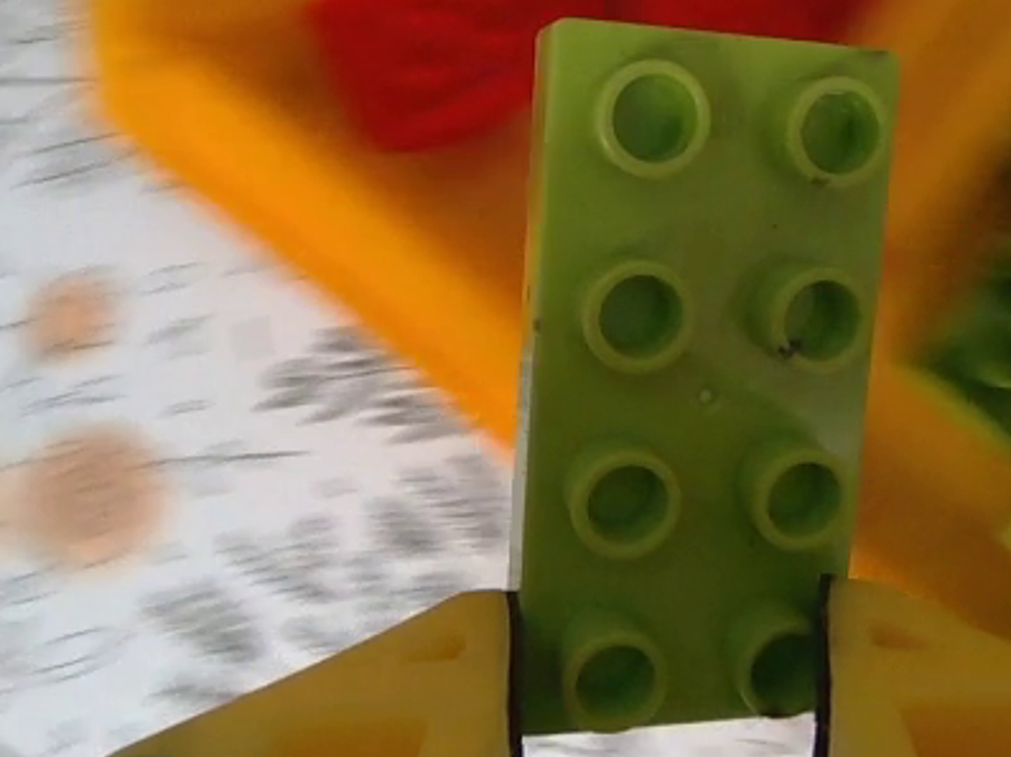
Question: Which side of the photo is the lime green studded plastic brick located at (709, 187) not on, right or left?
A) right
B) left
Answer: B

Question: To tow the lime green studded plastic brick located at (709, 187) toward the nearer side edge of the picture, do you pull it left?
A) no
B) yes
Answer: A

